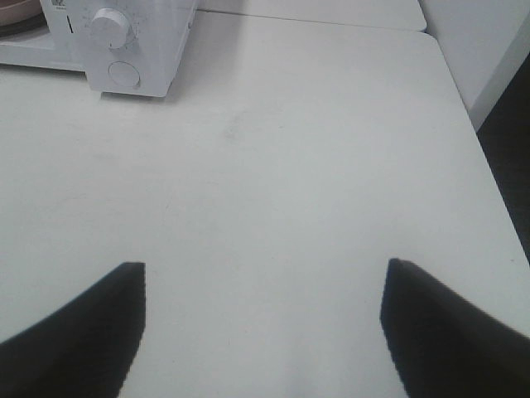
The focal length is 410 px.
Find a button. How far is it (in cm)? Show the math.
Location: (125, 75)
Edges: (108, 74), (138, 74)
Apparent size = 138 - 108 = 30 px
Real size ≈ 3.5 cm
Depth = focal length · real size / apparent size = 410 · 3.5 / 30 = 47.8 cm
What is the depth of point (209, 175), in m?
0.462
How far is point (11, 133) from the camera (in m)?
0.479
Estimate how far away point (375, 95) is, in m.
0.582
